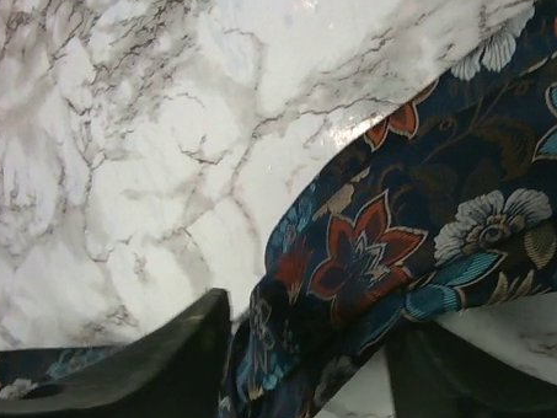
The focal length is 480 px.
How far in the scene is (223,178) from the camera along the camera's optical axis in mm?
219

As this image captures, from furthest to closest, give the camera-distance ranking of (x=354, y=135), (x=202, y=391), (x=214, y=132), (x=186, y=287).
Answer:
(x=186, y=287) > (x=214, y=132) > (x=354, y=135) > (x=202, y=391)

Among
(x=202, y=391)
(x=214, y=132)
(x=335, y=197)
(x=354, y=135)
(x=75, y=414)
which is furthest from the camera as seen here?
(x=214, y=132)

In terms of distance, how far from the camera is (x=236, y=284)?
22.4cm

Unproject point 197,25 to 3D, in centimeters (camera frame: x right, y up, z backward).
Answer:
(-3.4, 7.9, -21.5)

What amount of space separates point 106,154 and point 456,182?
221mm

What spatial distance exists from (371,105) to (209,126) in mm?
85

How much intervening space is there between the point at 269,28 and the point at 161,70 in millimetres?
71

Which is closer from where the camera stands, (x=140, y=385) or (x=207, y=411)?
(x=140, y=385)

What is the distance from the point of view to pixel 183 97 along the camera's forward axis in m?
0.23

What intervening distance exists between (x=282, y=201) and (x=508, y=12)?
4.10 inches

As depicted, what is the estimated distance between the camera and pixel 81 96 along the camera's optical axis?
0.29m

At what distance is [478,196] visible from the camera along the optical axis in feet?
0.36

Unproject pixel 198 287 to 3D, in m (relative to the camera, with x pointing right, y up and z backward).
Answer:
(-0.040, -0.039, -0.245)

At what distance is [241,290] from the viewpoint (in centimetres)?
22.3

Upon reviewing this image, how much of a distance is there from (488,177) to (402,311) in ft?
0.13

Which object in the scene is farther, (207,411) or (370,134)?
(370,134)

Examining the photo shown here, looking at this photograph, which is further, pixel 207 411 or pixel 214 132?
pixel 214 132

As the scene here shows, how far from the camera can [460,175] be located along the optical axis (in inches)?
4.48

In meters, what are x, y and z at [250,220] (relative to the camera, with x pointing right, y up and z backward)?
(-0.012, -0.005, -0.211)

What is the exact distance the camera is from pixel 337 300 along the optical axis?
0.420 ft

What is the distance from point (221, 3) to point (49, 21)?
0.499 ft

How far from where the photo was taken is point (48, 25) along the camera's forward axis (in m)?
0.30
